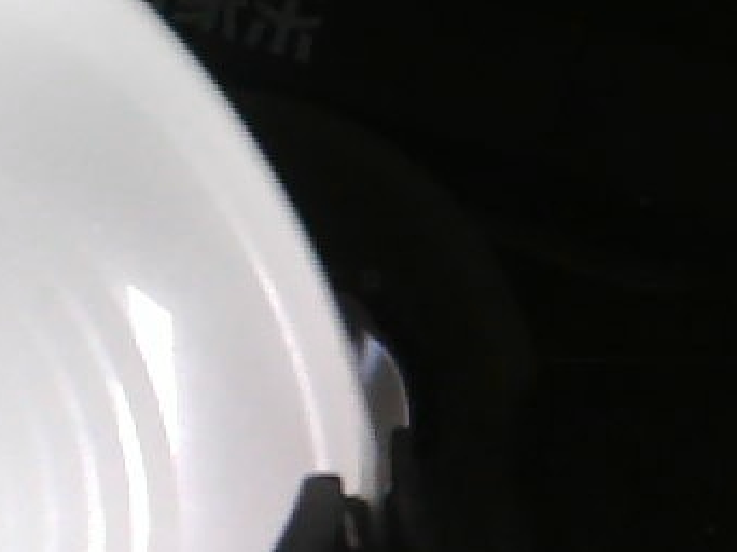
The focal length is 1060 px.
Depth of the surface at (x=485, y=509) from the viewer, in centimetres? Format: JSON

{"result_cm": 18.7}

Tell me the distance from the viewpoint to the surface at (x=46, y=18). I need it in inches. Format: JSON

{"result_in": 5.3}

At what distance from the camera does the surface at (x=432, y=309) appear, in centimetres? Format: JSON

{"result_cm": 18.7}

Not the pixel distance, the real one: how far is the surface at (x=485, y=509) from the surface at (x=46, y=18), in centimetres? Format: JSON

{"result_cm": 10.9}

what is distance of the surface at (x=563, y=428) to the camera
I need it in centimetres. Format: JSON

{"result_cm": 18.1}

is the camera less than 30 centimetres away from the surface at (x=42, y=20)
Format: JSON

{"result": true}

